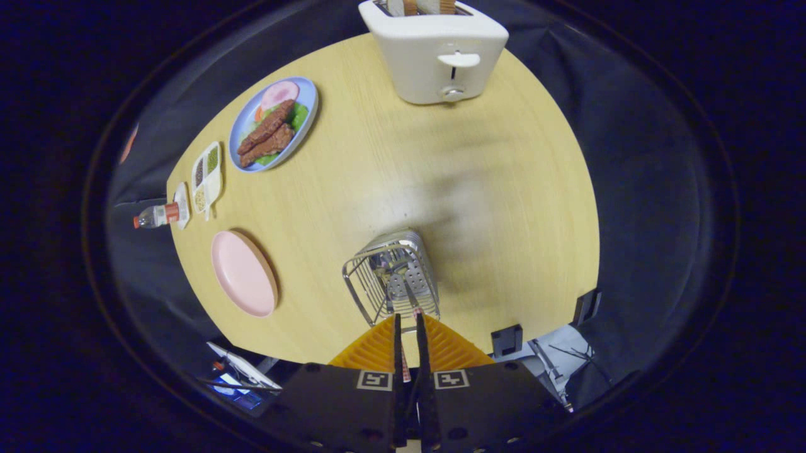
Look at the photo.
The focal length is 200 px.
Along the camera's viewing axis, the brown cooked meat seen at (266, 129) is 21.1 cm out.
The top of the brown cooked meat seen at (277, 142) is 3.7 cm above the table.
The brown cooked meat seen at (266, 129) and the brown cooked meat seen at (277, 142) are 4.3 cm apart.
